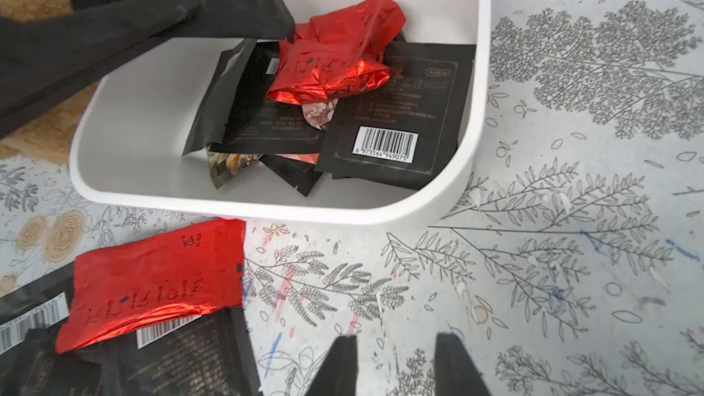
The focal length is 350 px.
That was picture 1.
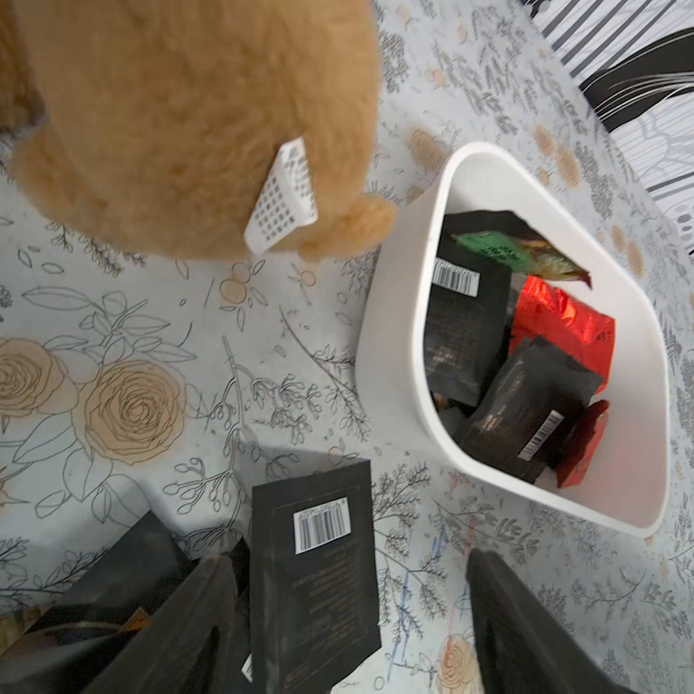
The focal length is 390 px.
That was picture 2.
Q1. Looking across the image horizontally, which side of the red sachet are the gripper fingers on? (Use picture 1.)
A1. Right.

